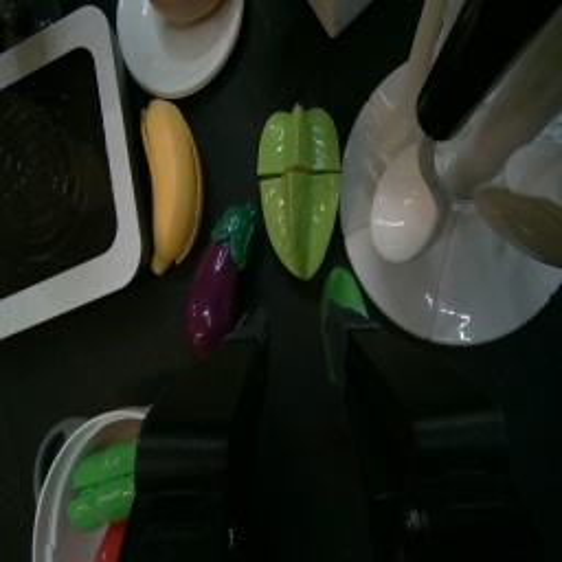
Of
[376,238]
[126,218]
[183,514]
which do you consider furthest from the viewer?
[126,218]

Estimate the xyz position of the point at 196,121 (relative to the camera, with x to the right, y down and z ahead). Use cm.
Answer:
(-6.1, -8.4, 24.5)

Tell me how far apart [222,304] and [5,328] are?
0.504ft

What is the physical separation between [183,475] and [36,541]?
0.607 ft

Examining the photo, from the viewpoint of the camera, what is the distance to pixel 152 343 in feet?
0.79

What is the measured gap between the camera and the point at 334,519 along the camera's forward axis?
0.21 meters

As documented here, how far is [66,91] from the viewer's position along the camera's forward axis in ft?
0.76

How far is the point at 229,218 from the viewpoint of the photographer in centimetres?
21.0

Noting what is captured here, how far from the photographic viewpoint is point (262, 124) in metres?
0.23

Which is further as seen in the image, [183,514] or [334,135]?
[334,135]

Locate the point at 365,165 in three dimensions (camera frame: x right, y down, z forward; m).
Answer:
(0.050, -0.052, 0.210)

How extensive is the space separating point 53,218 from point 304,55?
0.19m

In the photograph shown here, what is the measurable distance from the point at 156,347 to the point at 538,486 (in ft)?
0.79

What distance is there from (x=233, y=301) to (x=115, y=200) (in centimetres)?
9.0

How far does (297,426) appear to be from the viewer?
0.22 m

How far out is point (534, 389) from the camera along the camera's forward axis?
0.19 meters

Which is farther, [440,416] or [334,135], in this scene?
[334,135]

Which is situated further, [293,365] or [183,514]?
[293,365]

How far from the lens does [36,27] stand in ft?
0.86

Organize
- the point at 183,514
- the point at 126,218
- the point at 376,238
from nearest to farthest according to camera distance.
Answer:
the point at 183,514 → the point at 376,238 → the point at 126,218

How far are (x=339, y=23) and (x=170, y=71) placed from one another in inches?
4.64

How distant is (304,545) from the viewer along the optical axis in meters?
0.21

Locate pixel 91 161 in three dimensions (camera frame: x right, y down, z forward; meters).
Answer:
(-0.126, -0.058, 0.225)
